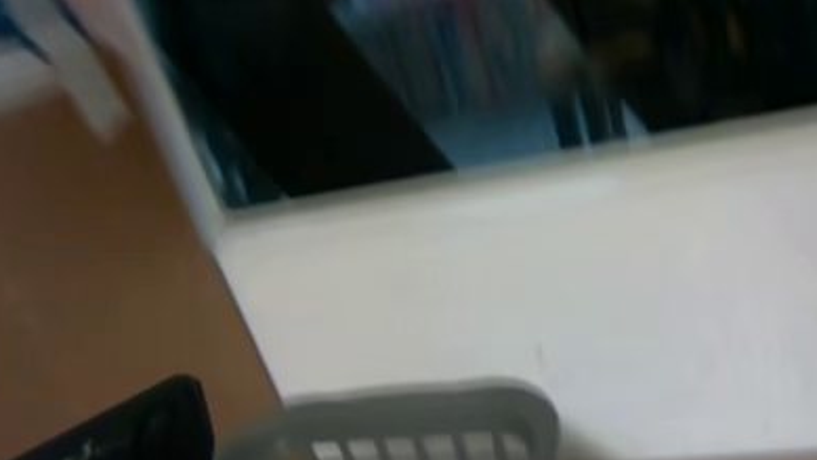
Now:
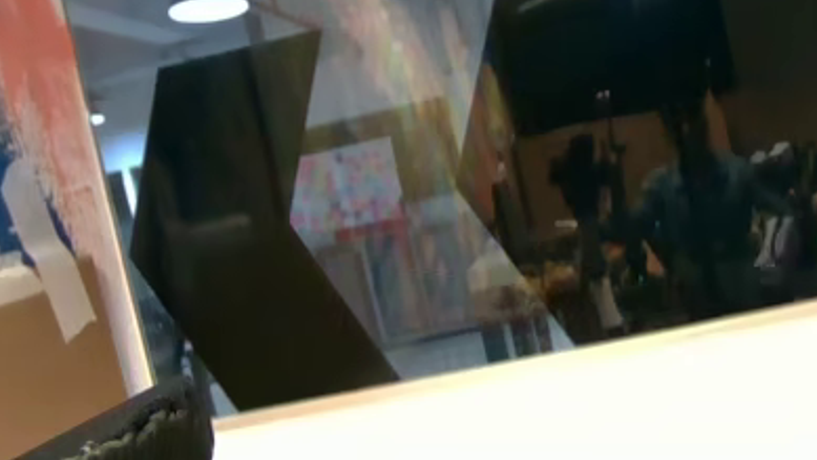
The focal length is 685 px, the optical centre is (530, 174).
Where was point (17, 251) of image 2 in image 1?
[15, 35]
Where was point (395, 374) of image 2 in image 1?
[453, 170]
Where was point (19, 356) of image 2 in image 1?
[48, 153]
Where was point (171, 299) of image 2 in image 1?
[212, 91]
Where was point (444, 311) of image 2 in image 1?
[502, 100]
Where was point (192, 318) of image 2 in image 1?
[237, 112]
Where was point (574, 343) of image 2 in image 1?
[648, 130]
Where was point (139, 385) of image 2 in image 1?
[189, 176]
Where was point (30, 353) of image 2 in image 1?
[60, 150]
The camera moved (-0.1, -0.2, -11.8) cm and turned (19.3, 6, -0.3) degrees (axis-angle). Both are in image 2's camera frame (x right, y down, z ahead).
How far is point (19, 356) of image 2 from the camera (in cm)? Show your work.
Same point in image 1: (48, 153)
Lens distortion: small
Without the rotation = (48, 153) rotated by (-19.3, -6, 0.3) degrees = (-98, 396)
Disparity in x = -98 - 19 = -117 px
Pixels from centre = -98 - 530 = -628 px
Depth = (focal length * move right - pixels from centre * move ahead) / disparity = (685 * (-0.1) - (-628) * (-11.8)) / (-117) = (-68.5 - 7410.4) / (-117) = -7478.9 / (-117) = 63.9 cm
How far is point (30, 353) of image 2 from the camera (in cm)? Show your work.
Same point in image 1: (60, 150)
Lens distortion: small
Without the rotation = (60, 150) rotated by (-19.3, -6, 0.3) degrees = (-82, 393)
Disparity in x = -82 - 30 = -112 px
Pixels from centre = -82 - 530 = -612 px
Depth = (focal length * move right - pixels from centre * move ahead) / disparity = (685 * (-0.1) - (-612) * (-11.8)) / (-112) = (-68.5 - 7221.6) / (-112) = -7290.1 / (-112) = 65.1 cm
